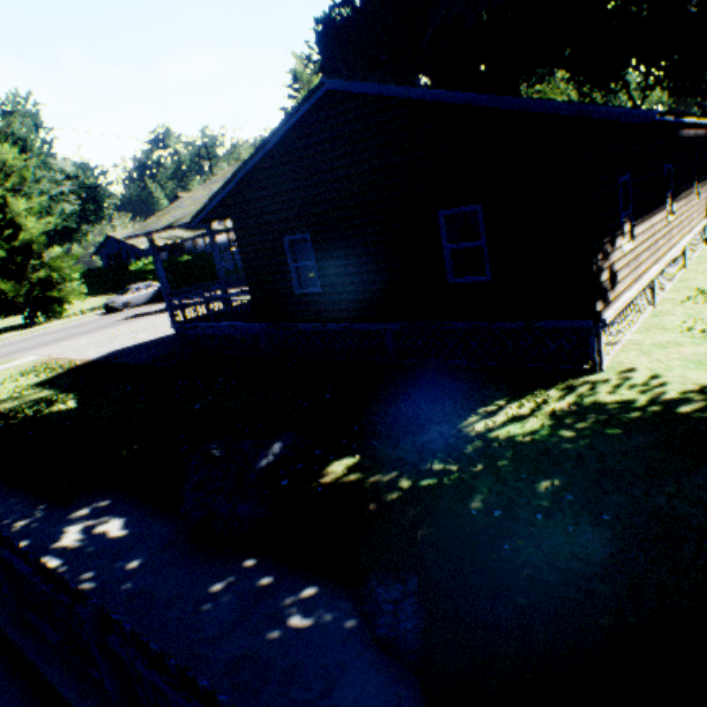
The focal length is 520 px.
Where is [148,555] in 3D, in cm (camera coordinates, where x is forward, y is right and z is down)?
(898, -340, 335)

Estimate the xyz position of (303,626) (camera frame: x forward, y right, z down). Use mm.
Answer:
(6669, -615, 3418)

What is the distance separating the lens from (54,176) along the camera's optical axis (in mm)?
54566

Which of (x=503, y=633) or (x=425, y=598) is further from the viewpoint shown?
(x=425, y=598)

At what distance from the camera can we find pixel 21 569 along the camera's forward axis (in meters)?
5.39

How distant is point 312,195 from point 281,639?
1004cm

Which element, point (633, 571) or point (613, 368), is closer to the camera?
point (633, 571)

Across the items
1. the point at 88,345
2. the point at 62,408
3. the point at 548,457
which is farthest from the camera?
the point at 88,345

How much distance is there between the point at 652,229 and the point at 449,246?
19.6ft

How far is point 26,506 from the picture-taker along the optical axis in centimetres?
1186

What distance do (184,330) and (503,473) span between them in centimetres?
1497

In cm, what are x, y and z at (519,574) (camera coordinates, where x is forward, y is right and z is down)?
(534, 172, 227)

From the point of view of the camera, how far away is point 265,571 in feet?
25.9

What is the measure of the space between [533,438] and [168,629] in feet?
19.0

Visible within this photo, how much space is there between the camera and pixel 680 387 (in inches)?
340

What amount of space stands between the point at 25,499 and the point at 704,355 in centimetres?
1477

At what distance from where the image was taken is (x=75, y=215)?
54.6 m

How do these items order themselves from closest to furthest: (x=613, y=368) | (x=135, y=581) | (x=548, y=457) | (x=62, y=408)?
(x=548, y=457) < (x=135, y=581) < (x=613, y=368) < (x=62, y=408)

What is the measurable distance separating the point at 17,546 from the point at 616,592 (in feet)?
19.2

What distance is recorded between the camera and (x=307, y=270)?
17.7 m

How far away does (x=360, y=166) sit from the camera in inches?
471

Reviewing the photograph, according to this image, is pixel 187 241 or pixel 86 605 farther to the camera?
pixel 187 241

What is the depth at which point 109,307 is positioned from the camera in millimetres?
38355
